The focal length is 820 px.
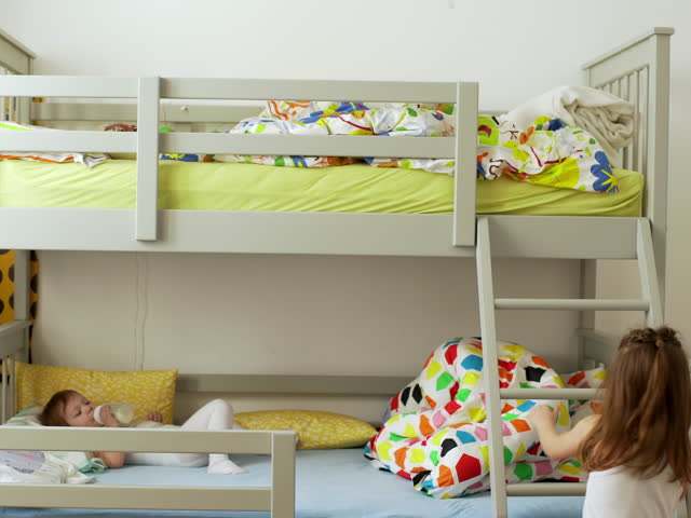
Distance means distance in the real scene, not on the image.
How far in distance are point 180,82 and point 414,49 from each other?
1.12m

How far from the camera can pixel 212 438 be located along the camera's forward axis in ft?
6.59

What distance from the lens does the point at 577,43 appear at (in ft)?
10.4

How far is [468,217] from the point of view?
2.34m

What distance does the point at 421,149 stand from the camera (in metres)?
2.34

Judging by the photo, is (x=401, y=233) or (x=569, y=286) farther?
(x=569, y=286)

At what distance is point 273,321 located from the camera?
313cm

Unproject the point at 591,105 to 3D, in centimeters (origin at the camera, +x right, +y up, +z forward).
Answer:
(78, 49, 262)

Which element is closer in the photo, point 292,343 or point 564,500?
point 564,500

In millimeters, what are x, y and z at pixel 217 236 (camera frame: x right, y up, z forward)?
(-366, 63, 2336)

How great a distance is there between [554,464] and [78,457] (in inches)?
54.9

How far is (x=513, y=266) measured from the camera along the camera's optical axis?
318 cm

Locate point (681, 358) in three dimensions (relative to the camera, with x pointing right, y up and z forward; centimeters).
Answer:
(67, -20, 165)

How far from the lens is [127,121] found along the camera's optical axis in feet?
10.0

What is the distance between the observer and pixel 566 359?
3.21m

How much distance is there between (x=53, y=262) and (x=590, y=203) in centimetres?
194

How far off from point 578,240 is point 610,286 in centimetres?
90

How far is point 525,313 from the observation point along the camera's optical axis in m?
3.20

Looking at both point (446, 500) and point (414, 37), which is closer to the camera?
point (446, 500)

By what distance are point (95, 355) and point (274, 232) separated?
1.16 metres

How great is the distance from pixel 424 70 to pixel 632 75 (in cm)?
75
